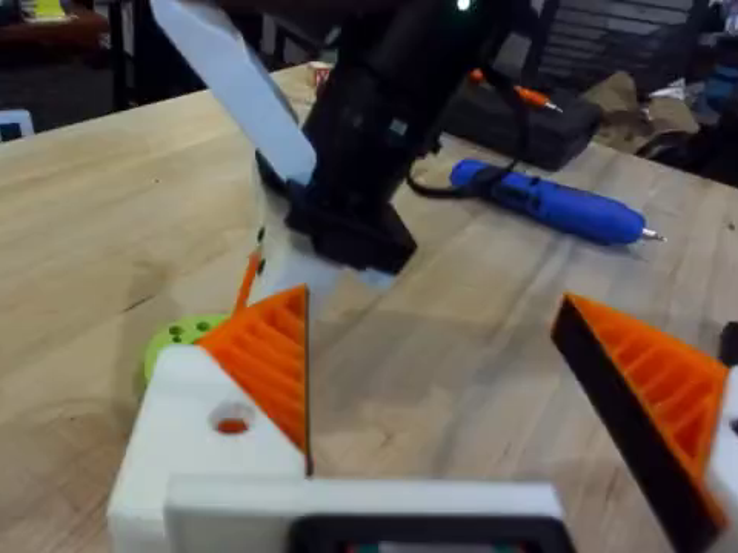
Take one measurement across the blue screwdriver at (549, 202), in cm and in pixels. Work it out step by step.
True size ≈ 24.0 cm
Edge pixels: (453, 173), (663, 238)
Size in the image = √((663 − 453)² + (238 − 173)²) = 220 px
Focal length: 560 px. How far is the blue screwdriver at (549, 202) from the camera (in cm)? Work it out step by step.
Depth = focal length × true size ÷ size in the image = 560 × 24.0 ÷ 220 = 61.1 cm
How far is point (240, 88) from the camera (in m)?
0.24
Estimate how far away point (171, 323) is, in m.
0.39
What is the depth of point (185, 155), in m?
0.65
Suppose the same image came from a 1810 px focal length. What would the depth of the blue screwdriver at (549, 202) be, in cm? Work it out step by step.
Depth = focal length × true size ÷ size in the image = 1810 × 24.0 ÷ 220 = 197.5 cm
